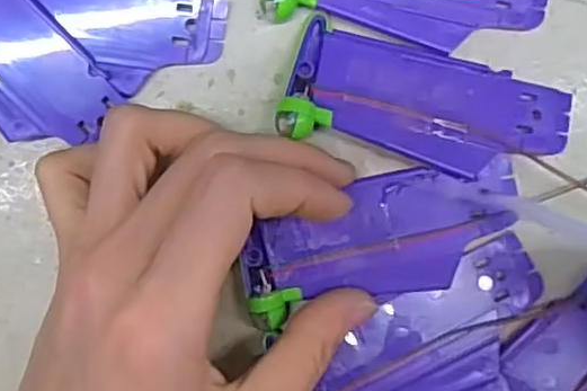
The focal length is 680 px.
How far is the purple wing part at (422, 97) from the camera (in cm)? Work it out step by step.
Edges: (290, 72), (559, 153)
Actual size: about 9.1 cm
Size in the image = sqrt((559 - 290)^2 + (153 - 72)^2) = 281 px
Depth = focal length * actual size / size in the image = 680 * 9.1 / 281 = 22.0 cm
